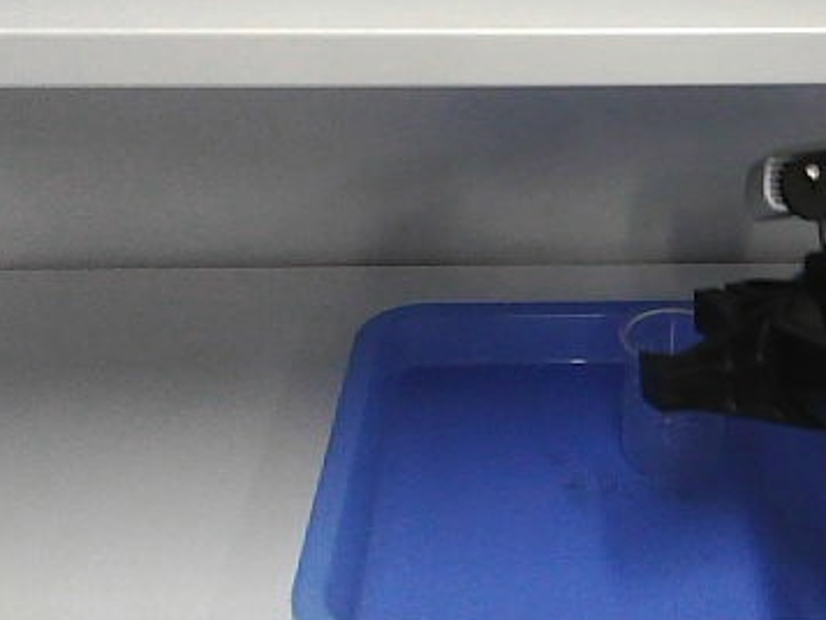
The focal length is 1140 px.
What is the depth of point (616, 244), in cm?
81.0
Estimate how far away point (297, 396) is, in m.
0.656
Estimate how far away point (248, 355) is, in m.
0.698
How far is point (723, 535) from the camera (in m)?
0.552
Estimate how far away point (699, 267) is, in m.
0.807
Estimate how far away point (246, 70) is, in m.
0.363
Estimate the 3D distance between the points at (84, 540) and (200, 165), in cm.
29.3
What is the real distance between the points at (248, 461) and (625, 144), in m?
0.325
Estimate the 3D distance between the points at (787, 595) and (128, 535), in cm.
31.8
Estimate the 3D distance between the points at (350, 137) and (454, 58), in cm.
41.6
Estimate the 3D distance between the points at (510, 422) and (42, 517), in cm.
24.2
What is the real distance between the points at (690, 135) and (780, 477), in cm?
26.8
